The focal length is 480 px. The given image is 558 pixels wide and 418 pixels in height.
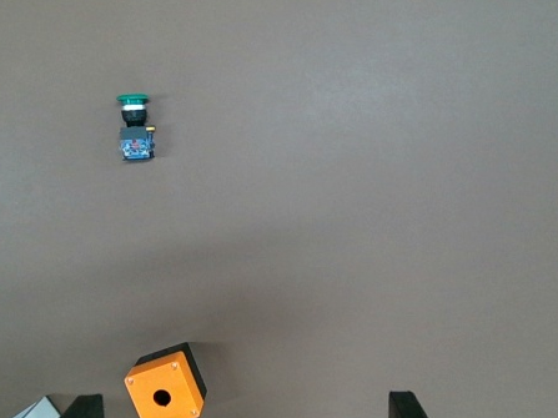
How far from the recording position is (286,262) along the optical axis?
63.1cm

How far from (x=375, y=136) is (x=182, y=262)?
29.6 centimetres

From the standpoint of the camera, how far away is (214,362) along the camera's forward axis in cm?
64.8

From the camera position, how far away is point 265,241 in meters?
0.628

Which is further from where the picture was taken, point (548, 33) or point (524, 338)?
point (524, 338)

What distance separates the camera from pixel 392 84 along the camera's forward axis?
23.75 inches

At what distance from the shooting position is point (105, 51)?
60.2 centimetres

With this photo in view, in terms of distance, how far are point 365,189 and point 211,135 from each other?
0.676 ft

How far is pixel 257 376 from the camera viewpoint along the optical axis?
2.131ft

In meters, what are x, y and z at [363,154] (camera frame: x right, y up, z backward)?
(0.107, 0.069, -0.613)

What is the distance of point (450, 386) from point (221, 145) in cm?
44.5

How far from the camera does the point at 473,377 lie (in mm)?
646

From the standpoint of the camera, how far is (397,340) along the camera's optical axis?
64.1 centimetres

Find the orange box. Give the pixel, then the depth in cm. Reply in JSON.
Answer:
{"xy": [165, 388], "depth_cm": 58.9}

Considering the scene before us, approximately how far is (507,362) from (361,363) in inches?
7.78

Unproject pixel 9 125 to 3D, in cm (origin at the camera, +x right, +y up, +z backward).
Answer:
(-34.3, 10.6, -61.4)

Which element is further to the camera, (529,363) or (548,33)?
(529,363)
